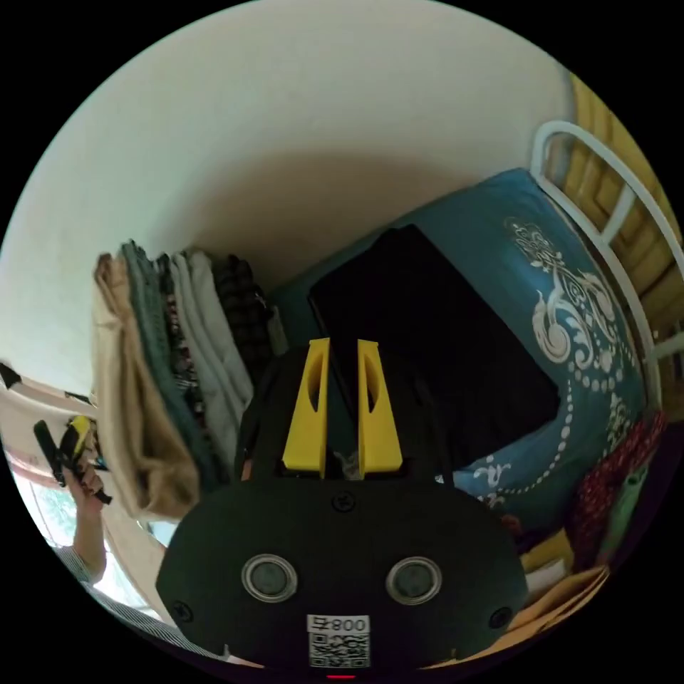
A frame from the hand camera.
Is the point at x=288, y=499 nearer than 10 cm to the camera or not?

Yes.

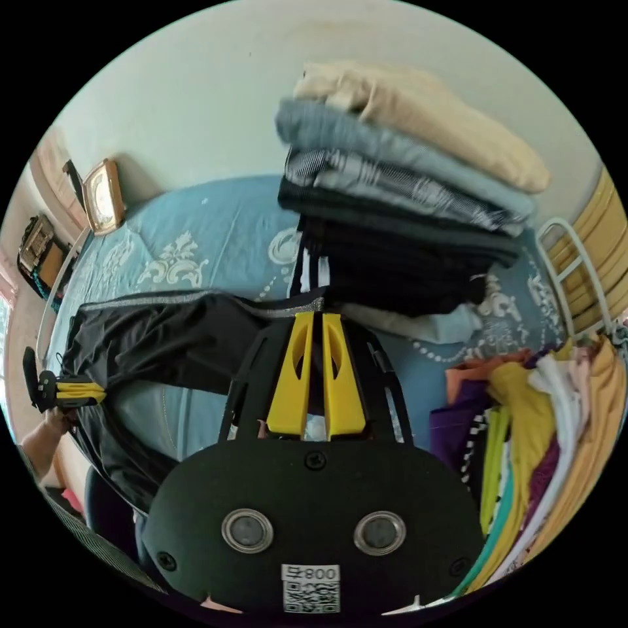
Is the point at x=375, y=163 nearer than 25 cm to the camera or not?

Yes.

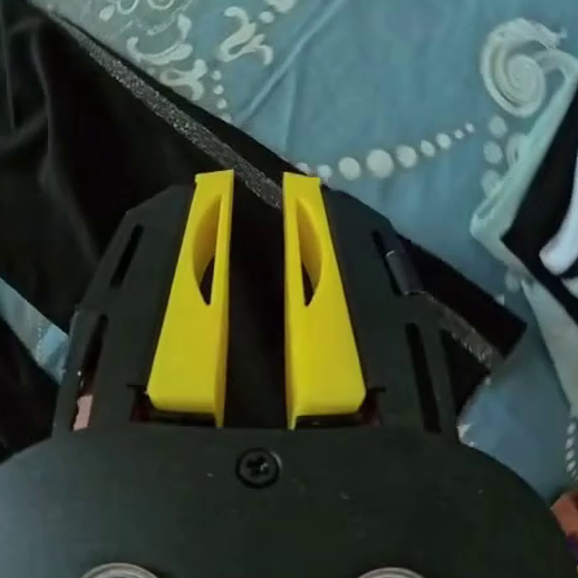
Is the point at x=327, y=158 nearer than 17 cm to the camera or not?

No.

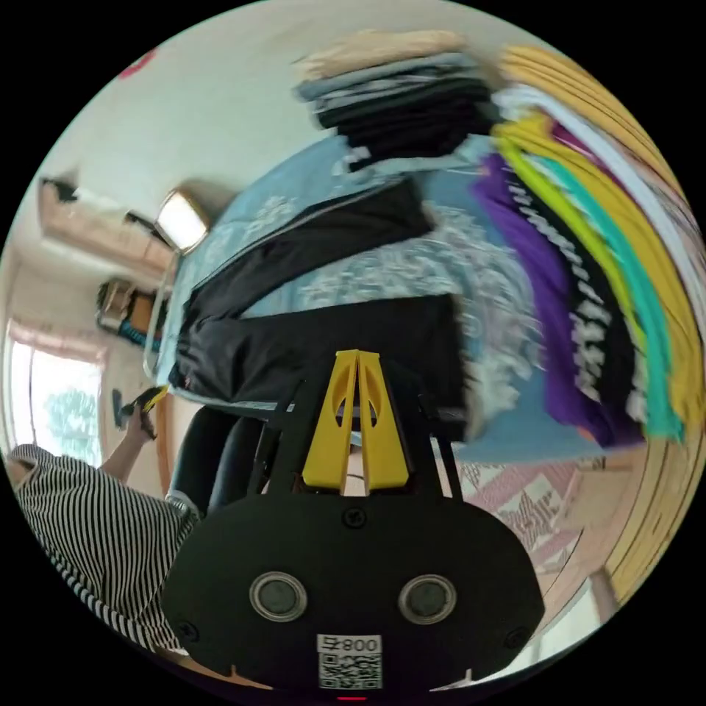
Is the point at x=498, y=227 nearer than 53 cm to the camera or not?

Yes.

